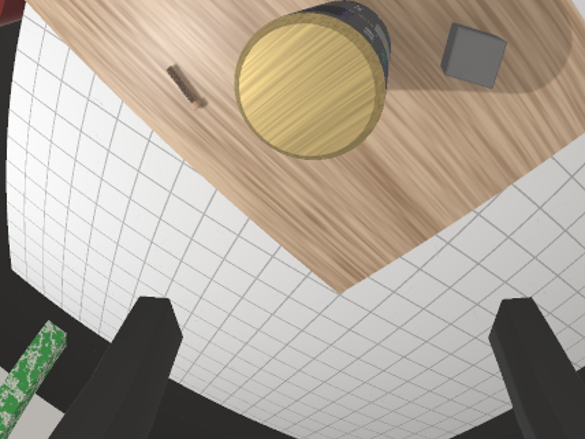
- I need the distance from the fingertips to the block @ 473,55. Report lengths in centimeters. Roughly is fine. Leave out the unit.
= 19
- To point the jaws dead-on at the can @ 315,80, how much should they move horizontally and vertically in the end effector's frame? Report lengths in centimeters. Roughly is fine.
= left: 1, up: 5
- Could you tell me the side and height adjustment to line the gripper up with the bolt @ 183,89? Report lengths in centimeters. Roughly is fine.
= left: 12, up: 2
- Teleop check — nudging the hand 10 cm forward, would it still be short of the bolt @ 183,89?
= Yes.
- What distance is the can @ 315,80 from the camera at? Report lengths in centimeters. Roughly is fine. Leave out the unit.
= 15
